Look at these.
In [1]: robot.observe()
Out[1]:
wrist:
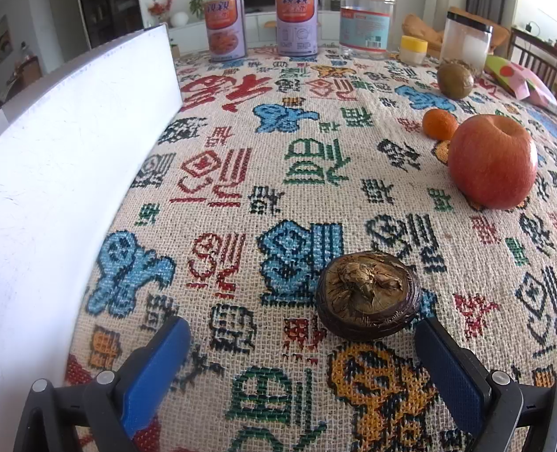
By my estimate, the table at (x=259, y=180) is 17 centimetres from the camera.
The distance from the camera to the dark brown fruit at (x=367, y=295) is 9 centimetres.
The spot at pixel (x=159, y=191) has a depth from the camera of 18 centimetres.
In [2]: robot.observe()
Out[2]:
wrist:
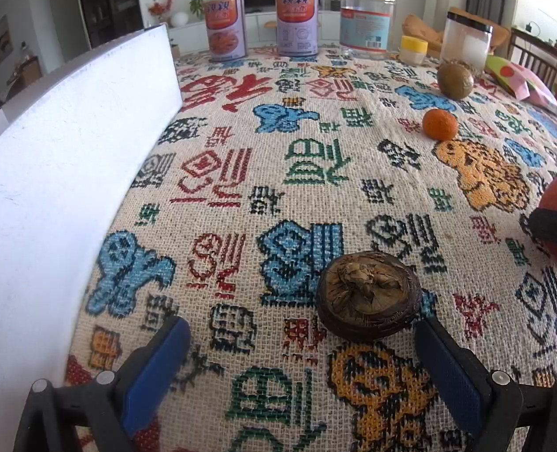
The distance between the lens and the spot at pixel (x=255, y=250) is 14 centimetres.
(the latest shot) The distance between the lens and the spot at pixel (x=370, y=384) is 9 centimetres.
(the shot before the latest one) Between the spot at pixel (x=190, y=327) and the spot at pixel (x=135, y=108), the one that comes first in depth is the spot at pixel (x=190, y=327).
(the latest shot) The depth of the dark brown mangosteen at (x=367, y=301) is 9 centimetres.
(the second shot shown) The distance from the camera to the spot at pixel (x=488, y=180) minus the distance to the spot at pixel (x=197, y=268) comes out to 3 centimetres.
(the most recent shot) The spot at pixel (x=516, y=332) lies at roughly 9 centimetres from the camera.
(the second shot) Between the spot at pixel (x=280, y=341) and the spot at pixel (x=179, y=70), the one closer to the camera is the spot at pixel (x=280, y=341).
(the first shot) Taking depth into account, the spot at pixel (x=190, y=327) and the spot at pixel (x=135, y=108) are 17 centimetres apart.
